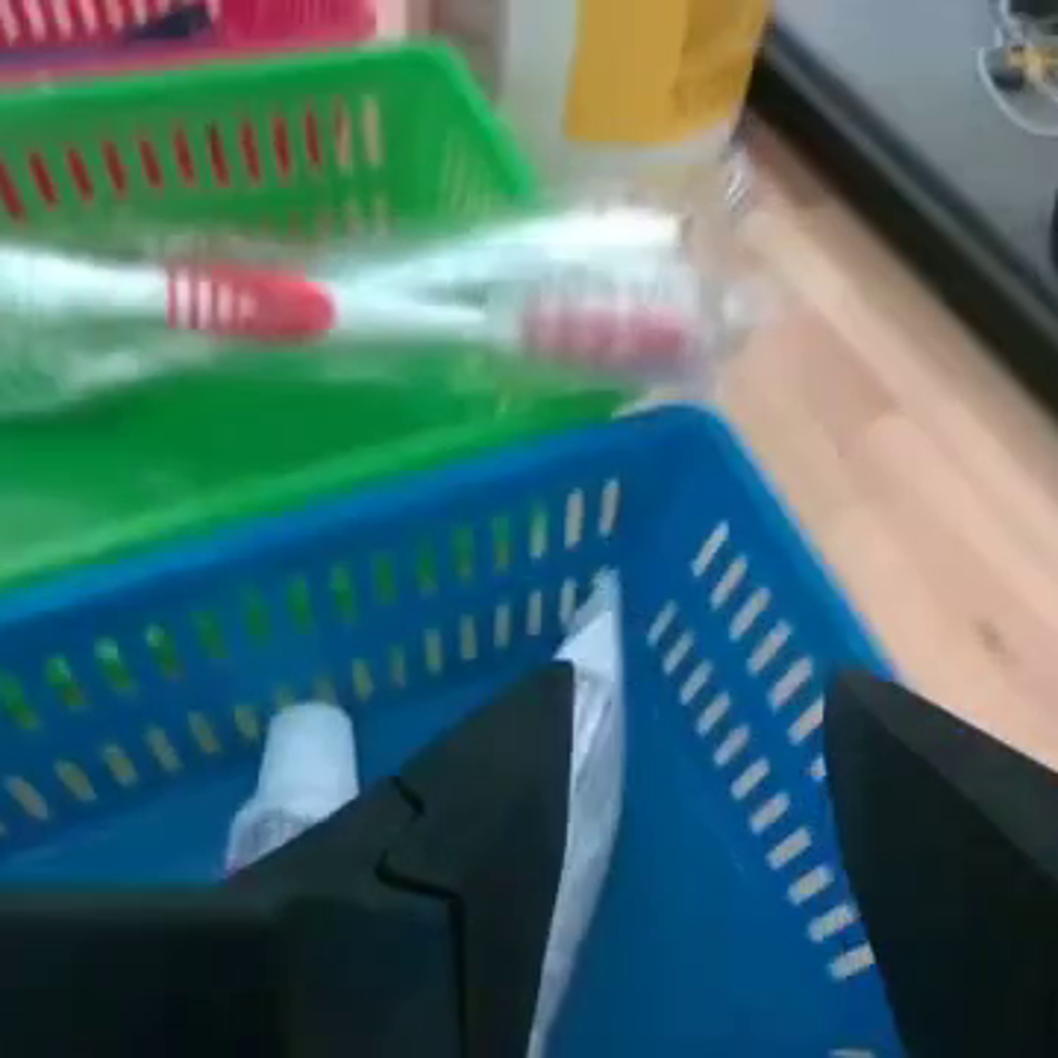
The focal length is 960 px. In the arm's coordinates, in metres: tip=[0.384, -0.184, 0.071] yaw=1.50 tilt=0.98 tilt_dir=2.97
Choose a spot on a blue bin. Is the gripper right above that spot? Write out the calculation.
Blue bin: pixel (4, 745)
Where the gripper would land: (619, 887)
Gap right in the picture ≈ -0.098 m
Gap up in the picture ≈ 0.007 m
Picture right, in the arm's axes = (cos(yaw), sin(yaw)) = (cos(1.50), sin(1.50)) = (0.071, 0.997)
Picture up, in the arm's axes = (-sin(yaw), cos(yaw)) = (-0.997, 0.071)
Move = gap right × picture right + gap up × picture up = -0.098 × (0.071, 0.997) + 0.007 × (-0.997, 0.071) = (-0.014, -0.097) m
New position = tip + move = (0.384, -0.184) + (-0.014, -0.097) = (0.370, -0.281) m
Length of the move = √((-0.014)² + (-0.097)²) = 0.098 m
Lined up (within 0.02 m)? 0.098 ≥ 0.02, so no
